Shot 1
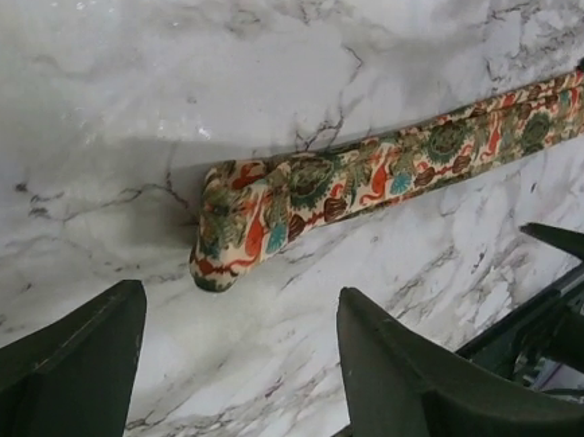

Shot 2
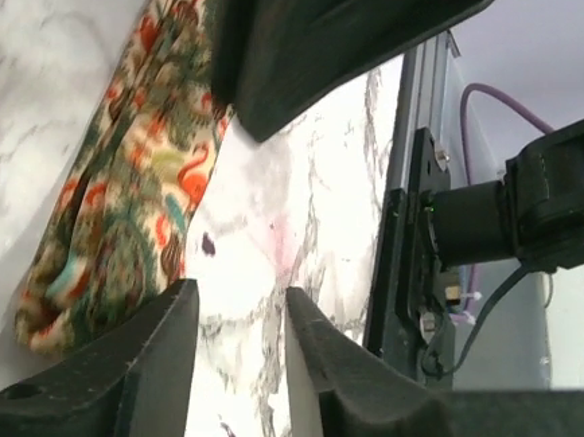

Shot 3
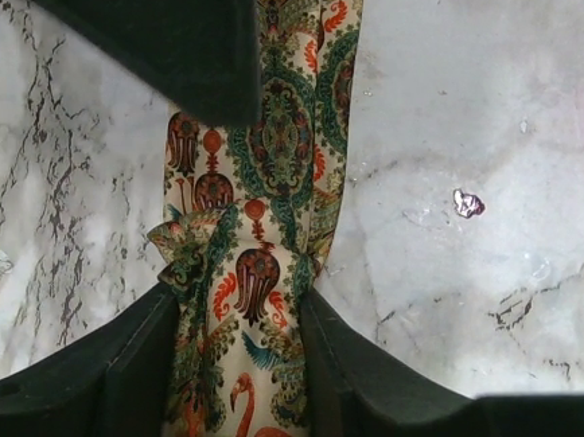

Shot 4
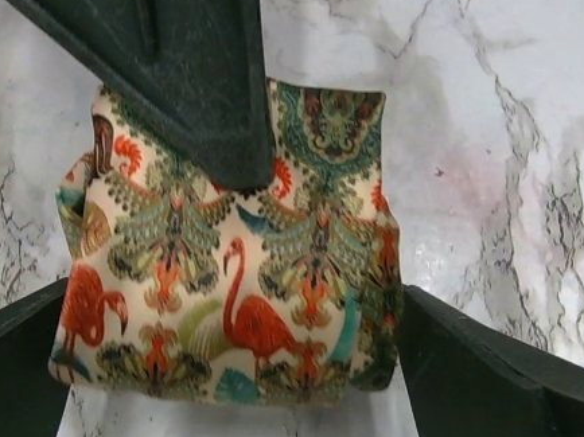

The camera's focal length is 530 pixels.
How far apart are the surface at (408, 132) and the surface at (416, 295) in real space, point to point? 89 mm
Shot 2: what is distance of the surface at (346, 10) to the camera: 141 mm
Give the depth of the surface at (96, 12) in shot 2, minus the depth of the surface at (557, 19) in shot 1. -186 mm
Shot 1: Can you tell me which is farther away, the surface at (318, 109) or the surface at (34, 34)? the surface at (318, 109)
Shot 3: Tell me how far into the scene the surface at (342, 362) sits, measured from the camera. 89 mm
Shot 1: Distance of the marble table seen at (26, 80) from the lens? 148 mm
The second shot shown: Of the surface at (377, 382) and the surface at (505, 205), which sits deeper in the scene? the surface at (505, 205)
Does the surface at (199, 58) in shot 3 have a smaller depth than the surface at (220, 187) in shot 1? yes
